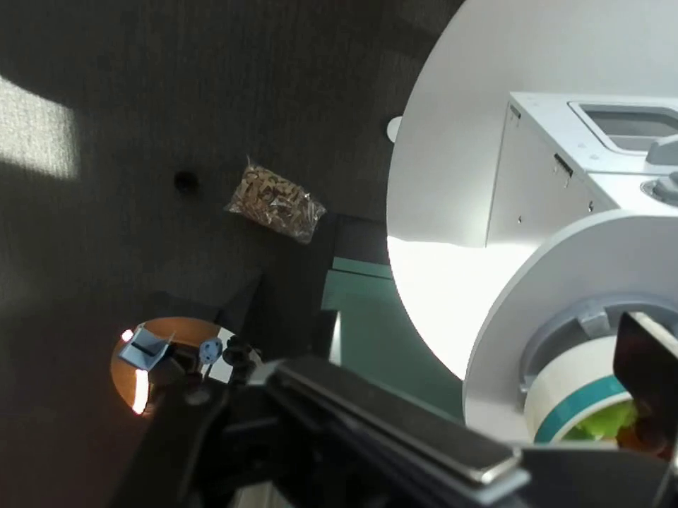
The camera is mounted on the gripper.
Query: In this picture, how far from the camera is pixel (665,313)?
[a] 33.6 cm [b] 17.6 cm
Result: [a] 33.6 cm
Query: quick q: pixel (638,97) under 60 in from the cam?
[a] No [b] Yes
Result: [b] Yes
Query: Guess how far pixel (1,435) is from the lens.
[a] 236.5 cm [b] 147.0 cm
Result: [a] 236.5 cm
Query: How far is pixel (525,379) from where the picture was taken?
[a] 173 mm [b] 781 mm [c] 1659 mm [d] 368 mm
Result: [d] 368 mm
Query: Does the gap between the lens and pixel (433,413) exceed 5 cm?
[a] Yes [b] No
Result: [a] Yes
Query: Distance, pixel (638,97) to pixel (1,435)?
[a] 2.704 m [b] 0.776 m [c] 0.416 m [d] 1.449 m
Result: [a] 2.704 m
